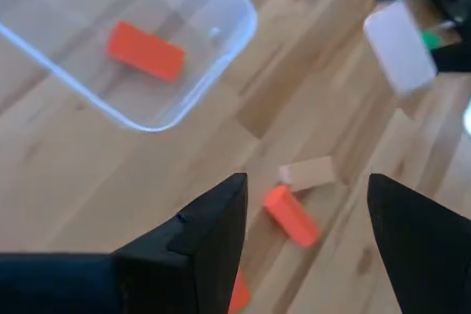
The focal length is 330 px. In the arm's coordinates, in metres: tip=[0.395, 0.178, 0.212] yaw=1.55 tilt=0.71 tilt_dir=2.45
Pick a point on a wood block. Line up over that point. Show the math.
Wood block: at (309, 174)
Where the gripper would land: (180, 194)
Offset right in the image ≈ 0.133 m
Offset up in the image ≈ 0.022 m
Image right, in the arm's axes = (cos(yaw), sin(yaw)) = (cos(1.55), sin(1.55)) = (0.021, 1.000)
Image up, in the arm's axes = (-sin(yaw), cos(yaw)) = (-1.000, 0.021)
Move = offset right × image right + offset up × image up = 0.133 × (0.021, 1.000) + 0.022 × (-1.000, 0.021) = (-0.019, 0.133) m
Target = tip + move = (0.395, 0.178) + (-0.019, 0.133) = (0.376, 0.311) m
Length of the move = √((-0.019)² + 0.133²) = 0.134 m
Lined up already (within 0.02 m)? 0.134 ≥ 0.02, so no
